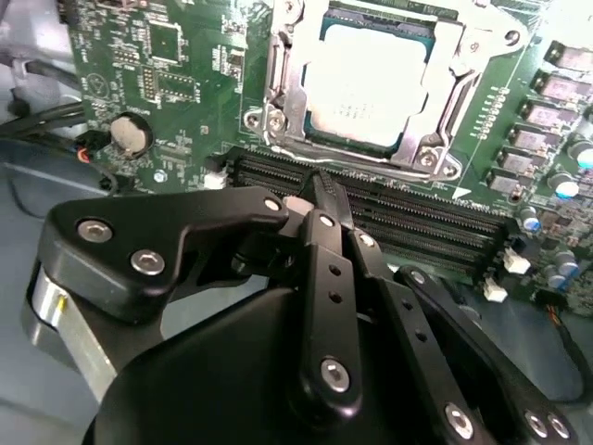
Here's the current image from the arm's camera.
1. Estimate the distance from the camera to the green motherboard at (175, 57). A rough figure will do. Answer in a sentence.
Along the camera's viewing axis, the green motherboard at (175, 57) is 17cm out.
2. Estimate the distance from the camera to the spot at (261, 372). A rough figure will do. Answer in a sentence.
Along the camera's viewing axis, the spot at (261, 372) is 7cm out.
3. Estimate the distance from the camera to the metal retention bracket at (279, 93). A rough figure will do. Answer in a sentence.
Along the camera's viewing axis, the metal retention bracket at (279, 93) is 16cm out.
